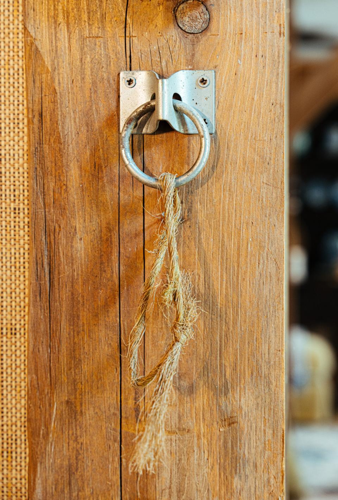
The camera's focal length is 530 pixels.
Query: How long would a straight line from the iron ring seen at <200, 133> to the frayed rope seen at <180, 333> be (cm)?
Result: 11.9 cm
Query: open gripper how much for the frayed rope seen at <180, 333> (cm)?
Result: 3.4 cm
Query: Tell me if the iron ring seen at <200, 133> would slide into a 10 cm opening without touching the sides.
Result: yes
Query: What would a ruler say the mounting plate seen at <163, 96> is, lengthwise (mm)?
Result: 60 mm
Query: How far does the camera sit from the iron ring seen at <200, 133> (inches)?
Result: 12.5 in
